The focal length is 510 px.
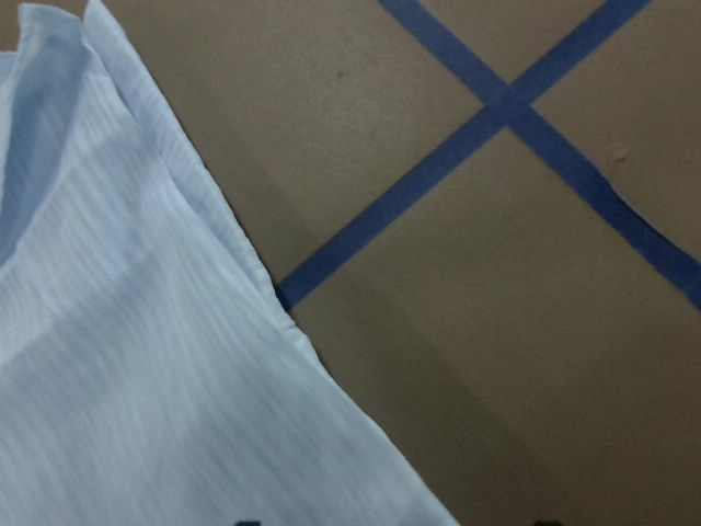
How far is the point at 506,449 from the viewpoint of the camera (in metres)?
0.152

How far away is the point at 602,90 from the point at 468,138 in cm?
4.5

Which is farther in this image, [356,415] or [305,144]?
[305,144]

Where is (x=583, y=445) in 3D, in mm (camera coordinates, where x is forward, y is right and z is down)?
(147, 67, 54)

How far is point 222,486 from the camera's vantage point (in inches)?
6.49

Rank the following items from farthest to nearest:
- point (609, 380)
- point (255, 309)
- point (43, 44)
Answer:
point (43, 44), point (255, 309), point (609, 380)

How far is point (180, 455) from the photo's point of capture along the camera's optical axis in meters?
0.169

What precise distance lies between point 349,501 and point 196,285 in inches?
3.44

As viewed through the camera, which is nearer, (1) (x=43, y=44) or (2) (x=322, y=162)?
(2) (x=322, y=162)

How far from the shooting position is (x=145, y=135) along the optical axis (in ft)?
0.639

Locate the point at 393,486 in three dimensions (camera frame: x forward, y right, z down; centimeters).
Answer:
(15.5, 1.3, 6.9)

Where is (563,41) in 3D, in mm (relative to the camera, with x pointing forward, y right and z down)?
(170, 71, -74)

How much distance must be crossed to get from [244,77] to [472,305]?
125mm

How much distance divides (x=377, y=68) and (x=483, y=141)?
4.9cm

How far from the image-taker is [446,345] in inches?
6.37

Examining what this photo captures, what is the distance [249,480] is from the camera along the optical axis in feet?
0.536

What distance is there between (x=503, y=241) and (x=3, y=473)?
19.7 cm

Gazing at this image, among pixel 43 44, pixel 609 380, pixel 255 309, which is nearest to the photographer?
pixel 609 380

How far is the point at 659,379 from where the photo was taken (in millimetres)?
145

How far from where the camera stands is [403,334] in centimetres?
16.6

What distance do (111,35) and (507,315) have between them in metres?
0.190

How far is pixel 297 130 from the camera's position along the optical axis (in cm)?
19.0

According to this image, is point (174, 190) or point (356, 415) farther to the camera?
point (174, 190)
